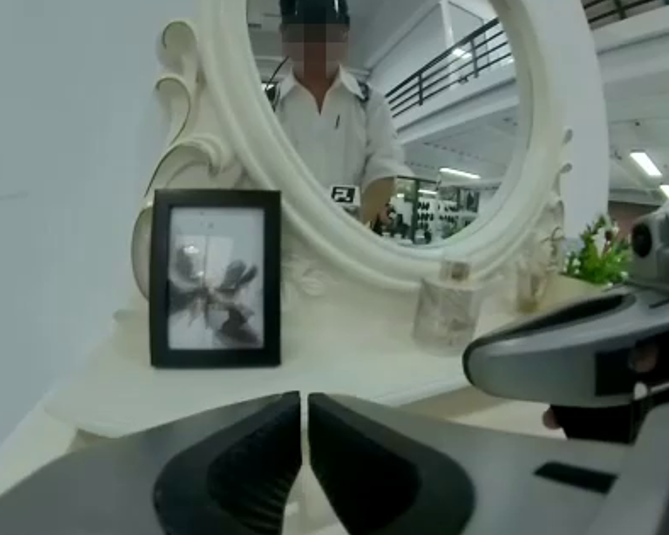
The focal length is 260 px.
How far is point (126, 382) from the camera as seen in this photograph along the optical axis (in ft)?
0.54

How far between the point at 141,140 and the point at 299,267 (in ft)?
0.72

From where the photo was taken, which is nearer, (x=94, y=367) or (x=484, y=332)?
(x=94, y=367)

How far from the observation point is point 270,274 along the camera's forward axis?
228mm

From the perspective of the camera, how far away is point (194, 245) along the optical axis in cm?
21.1

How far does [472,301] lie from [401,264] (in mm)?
89

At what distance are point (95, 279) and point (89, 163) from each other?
0.436 ft

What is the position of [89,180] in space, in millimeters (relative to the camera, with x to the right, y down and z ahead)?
(-266, -97, 199)

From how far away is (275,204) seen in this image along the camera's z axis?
0.23 meters

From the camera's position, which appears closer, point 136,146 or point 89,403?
point 89,403

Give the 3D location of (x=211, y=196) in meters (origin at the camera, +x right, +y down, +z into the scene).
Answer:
(-0.113, -0.067, 0.216)

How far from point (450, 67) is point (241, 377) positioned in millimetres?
3822

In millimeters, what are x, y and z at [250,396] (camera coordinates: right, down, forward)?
(-64, 103, 183)

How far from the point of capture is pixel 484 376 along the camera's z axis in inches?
4.70

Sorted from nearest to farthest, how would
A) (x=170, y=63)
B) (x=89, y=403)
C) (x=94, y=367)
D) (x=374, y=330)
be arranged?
(x=89, y=403)
(x=94, y=367)
(x=170, y=63)
(x=374, y=330)

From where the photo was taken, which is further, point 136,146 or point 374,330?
point 374,330

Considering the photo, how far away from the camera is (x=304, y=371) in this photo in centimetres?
22.5

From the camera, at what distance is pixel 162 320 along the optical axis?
0.20 meters

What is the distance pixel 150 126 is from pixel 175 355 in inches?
9.16

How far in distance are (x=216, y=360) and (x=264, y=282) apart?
8.4 centimetres

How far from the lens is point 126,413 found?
0.14m

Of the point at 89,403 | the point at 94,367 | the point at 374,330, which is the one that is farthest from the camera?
the point at 374,330

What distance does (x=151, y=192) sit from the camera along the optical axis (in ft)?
0.71
